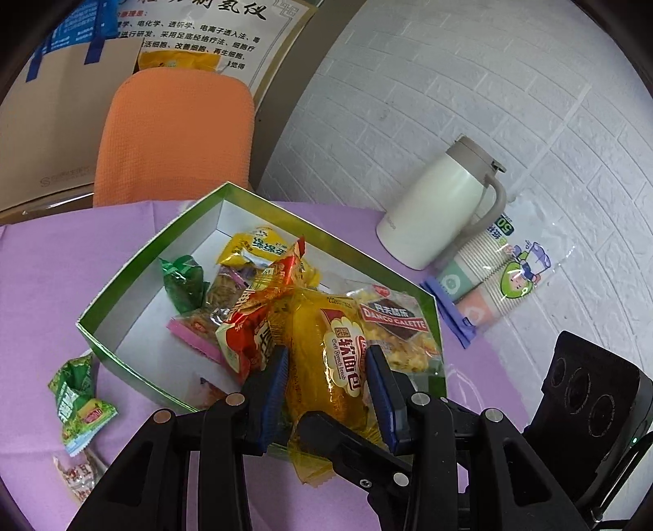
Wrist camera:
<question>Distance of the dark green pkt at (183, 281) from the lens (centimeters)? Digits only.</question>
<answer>18.0</answer>
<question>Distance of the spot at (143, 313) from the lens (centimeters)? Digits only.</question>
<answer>17.7</answer>
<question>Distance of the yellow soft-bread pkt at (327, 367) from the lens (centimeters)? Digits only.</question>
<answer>10.3</answer>
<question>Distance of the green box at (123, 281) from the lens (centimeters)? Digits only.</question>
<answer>13.0</answer>
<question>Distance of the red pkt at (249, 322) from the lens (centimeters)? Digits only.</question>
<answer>13.5</answer>
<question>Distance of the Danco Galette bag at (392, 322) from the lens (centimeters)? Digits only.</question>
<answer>20.4</answer>
